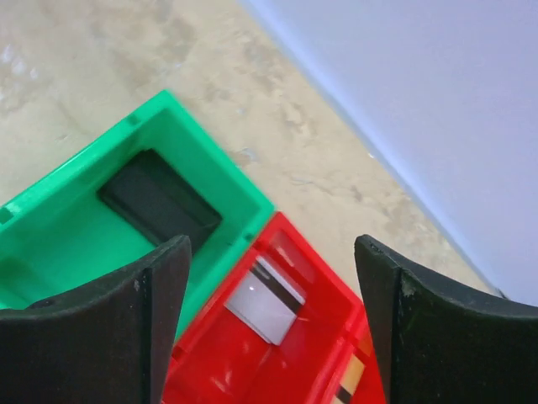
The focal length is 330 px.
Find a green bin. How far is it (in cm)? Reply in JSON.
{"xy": [234, 210], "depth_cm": 27.8}
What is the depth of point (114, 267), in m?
0.258
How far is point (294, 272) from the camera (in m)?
0.311
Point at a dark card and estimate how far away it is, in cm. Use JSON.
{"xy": [160, 202], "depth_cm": 28.1}
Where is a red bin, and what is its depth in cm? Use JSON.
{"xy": [211, 364], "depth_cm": 28.3}
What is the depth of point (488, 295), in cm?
8.0
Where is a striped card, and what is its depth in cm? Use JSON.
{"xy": [267, 304], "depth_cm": 31.7}
